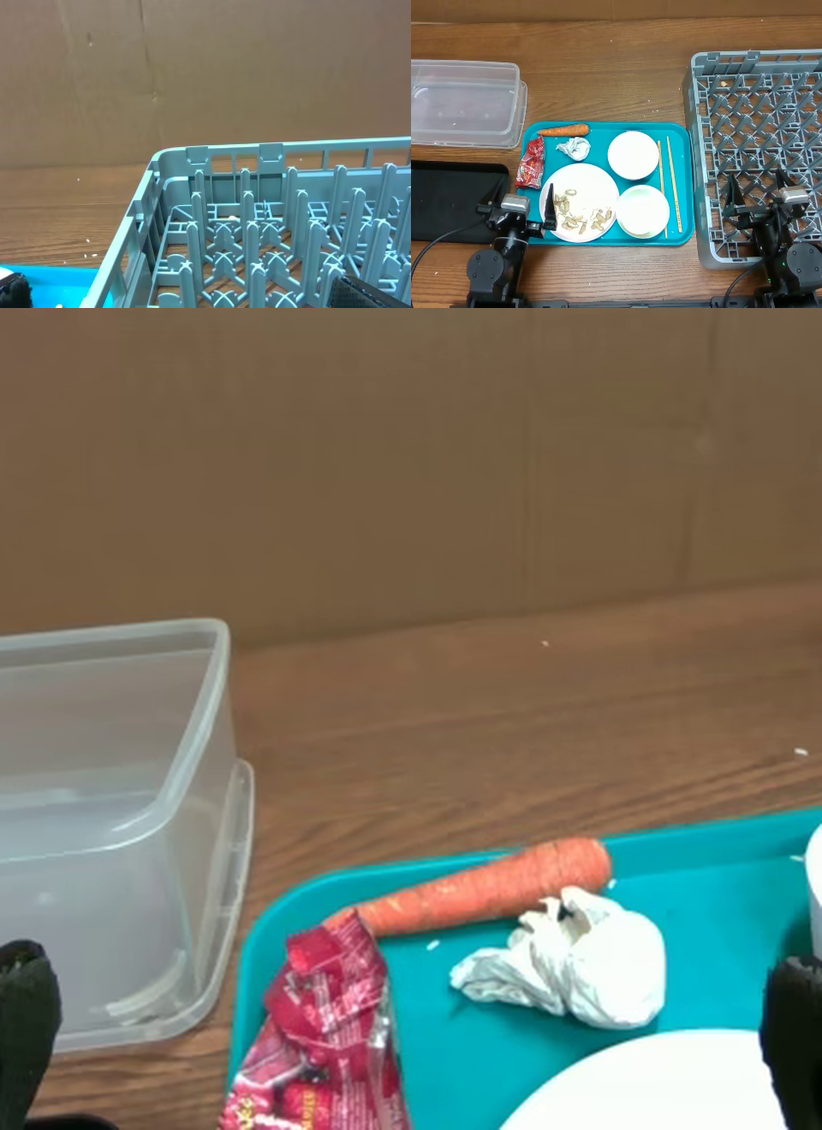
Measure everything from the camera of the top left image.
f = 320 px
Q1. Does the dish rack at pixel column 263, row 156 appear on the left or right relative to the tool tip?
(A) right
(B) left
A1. A

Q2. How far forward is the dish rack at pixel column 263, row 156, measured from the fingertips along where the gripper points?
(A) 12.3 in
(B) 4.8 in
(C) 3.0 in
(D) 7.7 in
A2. A

